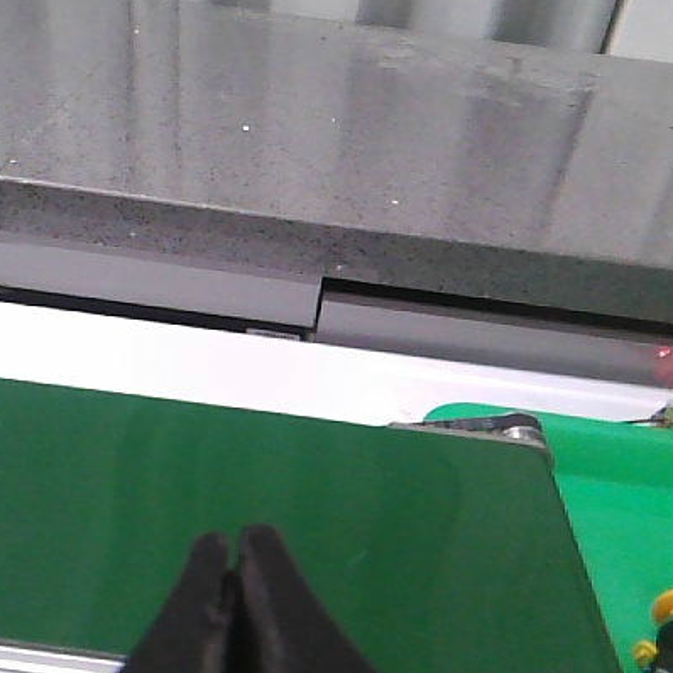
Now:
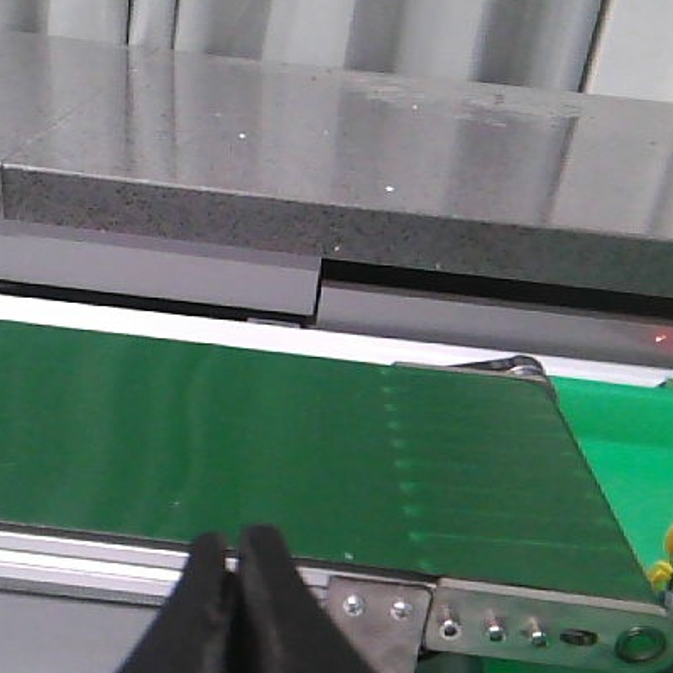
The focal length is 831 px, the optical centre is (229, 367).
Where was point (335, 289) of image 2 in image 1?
[336, 303]
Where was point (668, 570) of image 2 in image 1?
[652, 651]
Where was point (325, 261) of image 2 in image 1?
[326, 279]
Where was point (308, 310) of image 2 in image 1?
[308, 322]
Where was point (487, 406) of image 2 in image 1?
[482, 480]
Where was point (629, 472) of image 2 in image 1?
[621, 516]
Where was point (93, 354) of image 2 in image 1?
[89, 417]
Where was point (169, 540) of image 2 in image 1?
hidden
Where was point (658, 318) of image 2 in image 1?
[664, 336]
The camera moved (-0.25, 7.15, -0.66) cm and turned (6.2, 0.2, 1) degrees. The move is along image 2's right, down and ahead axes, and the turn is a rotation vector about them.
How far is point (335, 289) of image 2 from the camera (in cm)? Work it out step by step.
Same point in image 1: (336, 303)
Lens distortion: small
Corrected for the turn = (336, 303) rotated by (-6.2, -0.2, -1) degrees = (332, 391)
Parallax in y = 391 − 289 = 102 px
Pixels from centre = 391 − 367 = 24 px
Depth = (focal length × move down − pixels from centre × move ahead) / parallax = (831 × 7.15 − 24 × (-0.66)) / 102 = (5941.65 − (-15.84)) / 102 = 5957.49 / 102 = 58.4 cm
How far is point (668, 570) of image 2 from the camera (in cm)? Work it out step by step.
Same point in image 1: (652, 651)
Lens distortion: small
Corrected for the turn = (652, 651) rotated by (-6.2, -0.2, -1) degrees = (673, 747)
Parallax in y = 747 − 570 = 177 px
Pixels from centre = 747 − 367 = 380 px
Depth = (focal length × move down − pixels from centre × move ahead) / parallax = (831 × 7.15 − 380 × (-0.66)) / 177 = (5941.65 − (-250.8)) / 177 = 6192.45 / 177 = 35.0 cm
